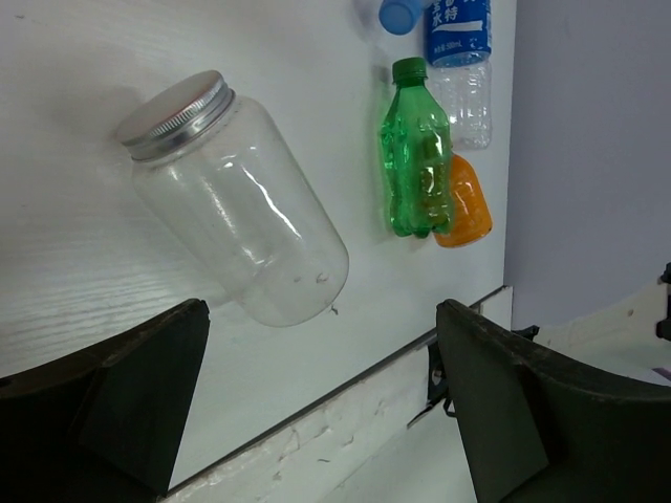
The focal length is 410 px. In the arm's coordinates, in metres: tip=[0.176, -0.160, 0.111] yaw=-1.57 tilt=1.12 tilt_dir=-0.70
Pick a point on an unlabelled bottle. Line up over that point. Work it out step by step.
Unlabelled bottle: pixel (236, 204)
Spot straight below the gripper: (158, 272)
Gap right in the picture ≈ 0.006 m
Gap up in the picture ≈ 0.036 m
Picture right, in the arm's axes = (cos(yaw), sin(yaw)) = (cos(-1.57), sin(-1.57)) = (0.001, -1.000)
Picture up, in the arm's axes = (-sin(yaw), cos(yaw)) = (1.000, 0.001)
Move = gap right * picture right + gap up * picture up = 0.006 * (0.001, -1.000) + 0.036 * (1.000, 0.001) = (0.036, -0.006) m
New position = tip + move = (0.176, -0.160) + (0.036, -0.006) = (0.212, -0.166) m
Length of the move = sqrt(0.036^2 + (-0.006)^2) = 0.036 m
Lined up already (within 0.02 m)? 0.036 >= 0.02, so no
